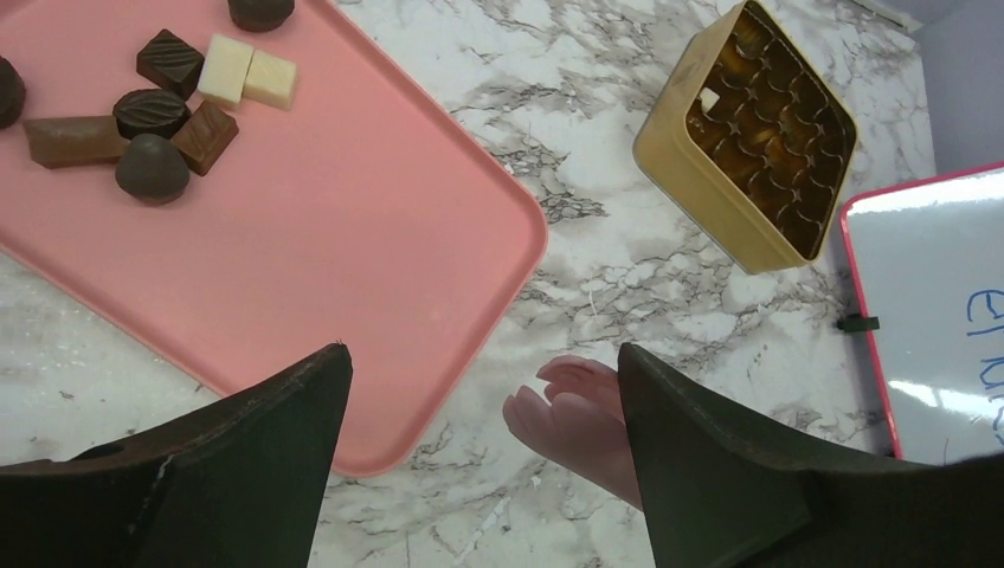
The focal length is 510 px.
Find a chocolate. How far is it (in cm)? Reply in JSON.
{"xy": [168, 59], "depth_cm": 27.0}
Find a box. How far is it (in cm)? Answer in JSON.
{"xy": [747, 136], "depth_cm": 44.5}
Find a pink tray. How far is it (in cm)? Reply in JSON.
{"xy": [356, 231], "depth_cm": 31.9}
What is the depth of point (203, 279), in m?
0.277
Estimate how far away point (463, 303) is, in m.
0.345
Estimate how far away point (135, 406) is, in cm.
25.8
